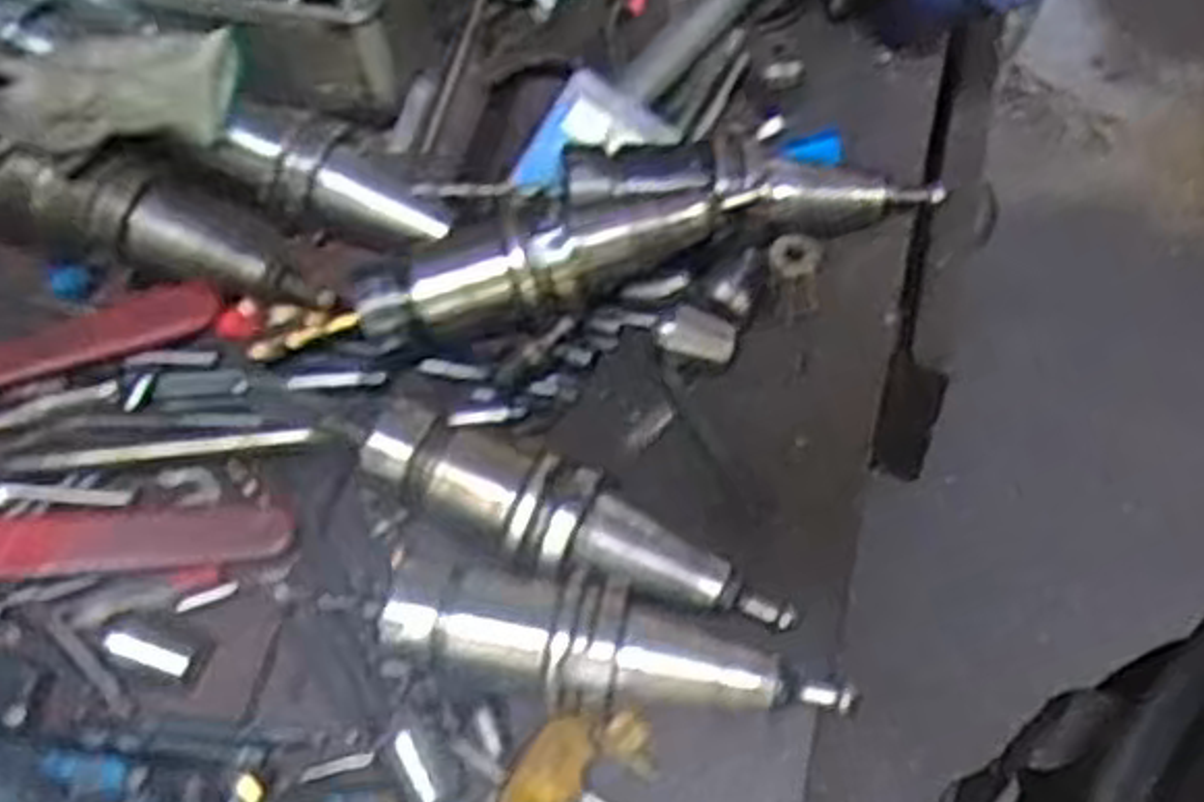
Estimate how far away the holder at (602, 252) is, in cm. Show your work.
Edges: (264, 354), (881, 176)
Real size ≈ 31.4 cm
Size in the image = √((881 − 264)² + (354 − 176)²) = 642 px
Focal length ≈ 1320 px
Depth = focal length × real size / size in the image = 1320 × 31.4 / 642 = 64.6 cm
